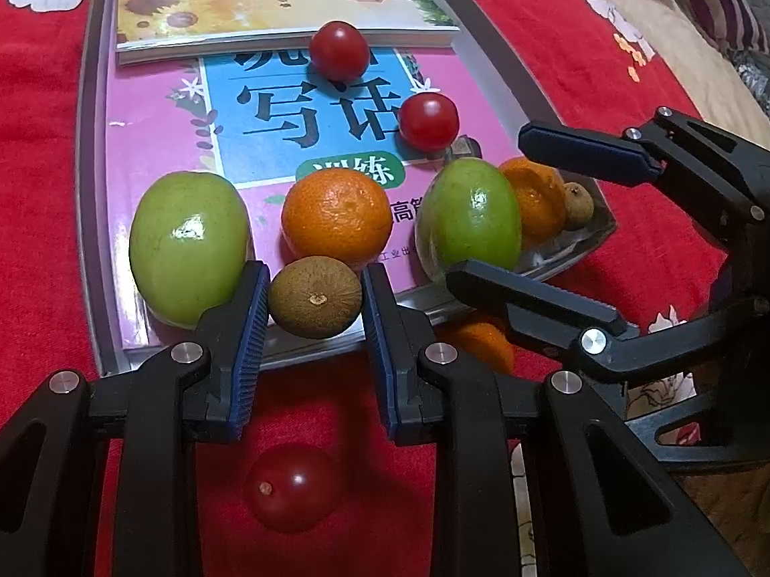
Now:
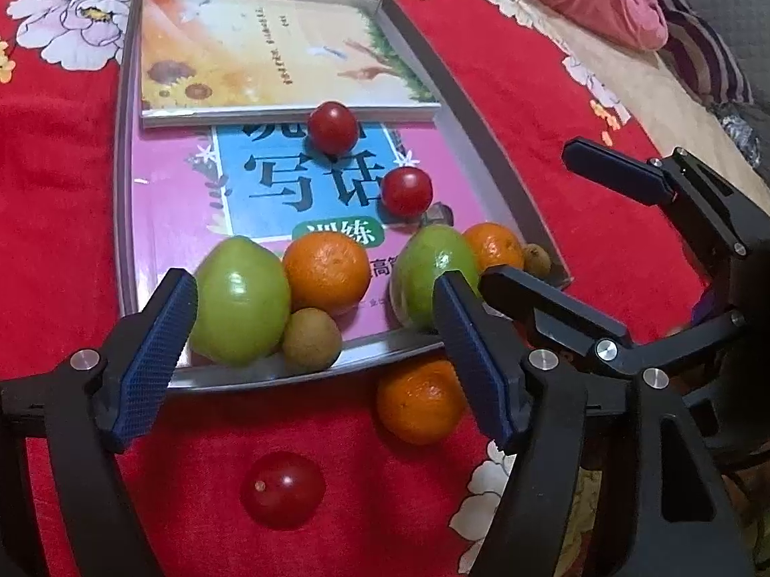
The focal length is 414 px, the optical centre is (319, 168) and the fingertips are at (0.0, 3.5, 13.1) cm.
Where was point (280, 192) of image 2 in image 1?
[280, 126]
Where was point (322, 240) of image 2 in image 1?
[330, 179]
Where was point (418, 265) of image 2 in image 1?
[448, 207]
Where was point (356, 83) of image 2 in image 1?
[363, 6]
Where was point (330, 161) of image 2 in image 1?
[337, 90]
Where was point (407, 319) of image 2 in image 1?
[437, 273]
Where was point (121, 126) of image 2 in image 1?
[92, 60]
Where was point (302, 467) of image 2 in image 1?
[314, 463]
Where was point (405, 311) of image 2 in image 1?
[435, 264]
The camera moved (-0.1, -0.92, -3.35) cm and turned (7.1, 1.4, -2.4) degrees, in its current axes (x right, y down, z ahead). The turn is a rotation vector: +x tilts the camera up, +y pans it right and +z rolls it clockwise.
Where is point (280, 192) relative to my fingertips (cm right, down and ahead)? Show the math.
Same point in image 1: (280, 126)
Lens distortion: small
Without the rotation = (280, 126) rotated by (-7.1, -1.4, 2.4) degrees = (271, 176)
Shift in y = 176 − 192 = -16 px
Pixels from centre = 176 − 168 = 8 px
Depth = (focal length × move down − pixels from centre × move ahead) / shift = (414 × (-0.92) − 8 × (-3.35)) / (-16) = (-380.88 − (-26.8)) / (-16) = -354.08 / (-16) = 22.1 cm
Right of the camera = (x − centre x) × depth / focal length = (280 − 319) × 22.1 / 414 = -2.1 cm
Down from the camera = (y − centre y) × depth / focal length = (192 − 168) × 22.1 / 414 = 1.3 cm
From the fingertips = (right, down, depth) − fingertips = (-2.1, 1.3, 22.1) − (0.0, 3.5, 13.1) = (-2.1, -2.2, 9.0) cm
Is that point where the fingertips would close? no
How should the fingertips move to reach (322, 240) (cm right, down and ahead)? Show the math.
Same point in image 1: (330, 179)
Lens distortion: small
Without the rotation = (330, 179) rotated by (-7.1, -1.4, 2.4) degrees = (318, 231)
Shift in y = 231 − 240 = -9 px, too small to triangulate
Depth by eye ≈ 17.3 cm
Right of the camera = (x − centre x) × depth / focal length = (322 − 319) × 17.3 / 414 = 0.1 cm
Down from the camera = (y − centre y) × depth / focal length = (240 − 168) × 17.3 / 414 = 3.0 cm
From the fingertips = (right, down, depth) − fingertips = (0.1, 3.0, 17.3) − (0.0, 3.5, 13.1) = (0.1, -0.5, 4.2) cm
Is that point where the fingertips would close? no
